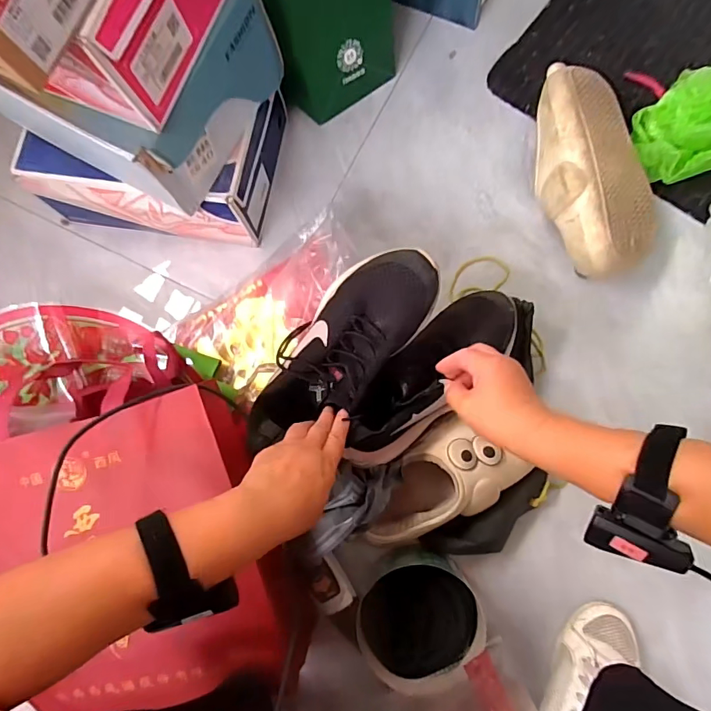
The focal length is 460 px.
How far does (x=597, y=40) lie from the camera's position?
72.2 cm

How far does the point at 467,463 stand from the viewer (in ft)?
1.65

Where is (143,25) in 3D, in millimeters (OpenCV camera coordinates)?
(-185, -285, 434)

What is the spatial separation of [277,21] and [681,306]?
2.080ft

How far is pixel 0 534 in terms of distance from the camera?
47.1cm

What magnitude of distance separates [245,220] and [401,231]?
0.729 feet

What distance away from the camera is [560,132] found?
588 mm

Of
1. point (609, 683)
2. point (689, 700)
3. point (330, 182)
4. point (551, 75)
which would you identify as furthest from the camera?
point (330, 182)

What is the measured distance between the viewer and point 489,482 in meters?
0.52

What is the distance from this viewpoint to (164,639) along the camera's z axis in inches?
18.23

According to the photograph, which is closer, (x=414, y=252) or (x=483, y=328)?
(x=414, y=252)

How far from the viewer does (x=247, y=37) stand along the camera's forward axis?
55.0cm

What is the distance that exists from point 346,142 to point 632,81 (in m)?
0.42

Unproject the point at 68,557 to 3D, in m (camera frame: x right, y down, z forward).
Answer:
(-0.177, 0.126, 0.269)

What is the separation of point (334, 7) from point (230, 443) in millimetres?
561

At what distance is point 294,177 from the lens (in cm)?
72.8

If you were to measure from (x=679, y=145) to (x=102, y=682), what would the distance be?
0.96m

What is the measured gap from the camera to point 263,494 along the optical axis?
352mm

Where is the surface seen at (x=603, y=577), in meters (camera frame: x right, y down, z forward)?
(0.308, 0.277, 0.540)

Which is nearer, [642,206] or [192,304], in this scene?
[642,206]

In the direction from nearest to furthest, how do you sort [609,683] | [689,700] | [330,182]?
1. [609,683]
2. [689,700]
3. [330,182]

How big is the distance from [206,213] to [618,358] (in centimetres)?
58.3

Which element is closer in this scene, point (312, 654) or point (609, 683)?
point (609, 683)
